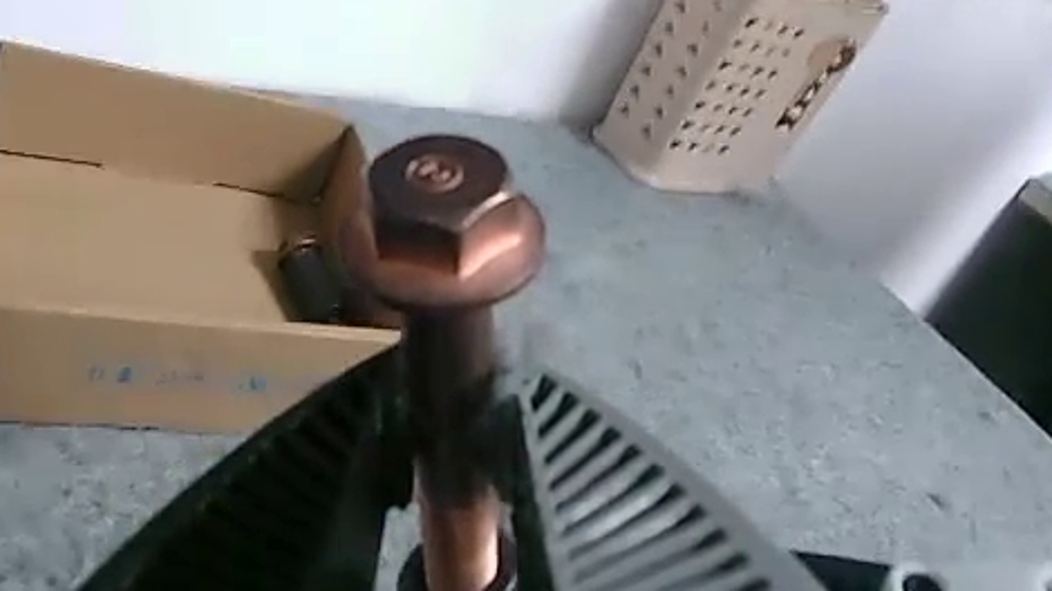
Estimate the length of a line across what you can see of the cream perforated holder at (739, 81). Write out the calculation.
Real size ≈ 12.4 cm
Opposite edges: (655, 18), (821, 102)
Size in the image = sqrt((821 - 655)^2 + (102 - 18)^2) = 186 px
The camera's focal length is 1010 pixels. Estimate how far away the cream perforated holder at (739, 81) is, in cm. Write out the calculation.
Depth = focal length * real size / size in the image = 1010 * 12.4 / 186 = 67.3 cm
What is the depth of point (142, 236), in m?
0.410
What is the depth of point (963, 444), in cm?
56.0
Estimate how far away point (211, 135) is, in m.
0.448
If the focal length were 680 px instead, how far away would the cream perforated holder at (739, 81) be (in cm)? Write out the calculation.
Depth = focal length * real size / size in the image = 680 * 12.4 / 186 = 45.3 cm
